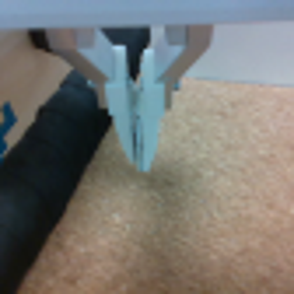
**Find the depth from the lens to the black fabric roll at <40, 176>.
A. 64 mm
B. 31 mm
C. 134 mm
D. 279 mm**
D

